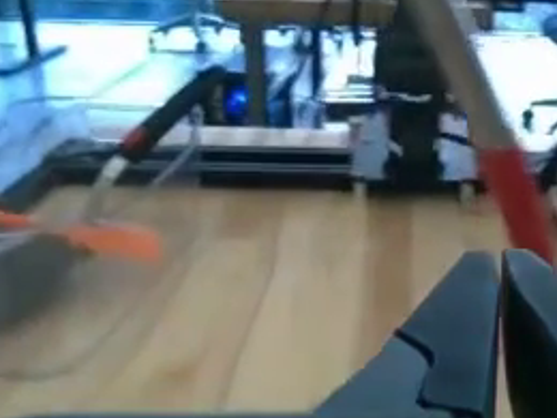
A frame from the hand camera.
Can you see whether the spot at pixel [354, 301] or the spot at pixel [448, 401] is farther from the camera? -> The spot at pixel [354, 301]
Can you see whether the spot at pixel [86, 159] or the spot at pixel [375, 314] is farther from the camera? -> The spot at pixel [86, 159]
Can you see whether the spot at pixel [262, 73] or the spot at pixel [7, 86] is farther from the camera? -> The spot at pixel [7, 86]
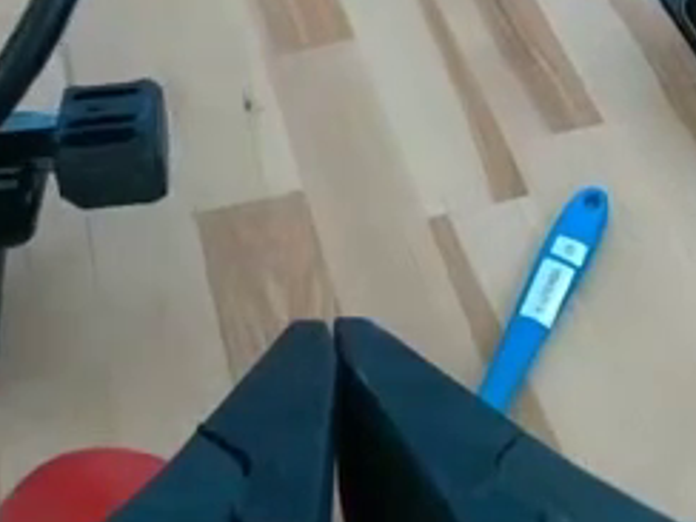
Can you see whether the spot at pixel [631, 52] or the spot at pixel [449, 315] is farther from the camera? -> The spot at pixel [631, 52]
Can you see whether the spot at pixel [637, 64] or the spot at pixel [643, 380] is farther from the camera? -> The spot at pixel [637, 64]
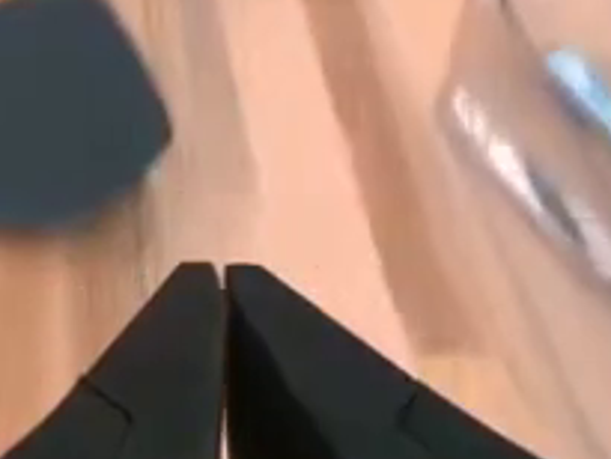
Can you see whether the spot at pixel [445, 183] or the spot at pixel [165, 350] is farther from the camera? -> The spot at pixel [445, 183]
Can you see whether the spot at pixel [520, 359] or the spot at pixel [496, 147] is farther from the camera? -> The spot at pixel [496, 147]
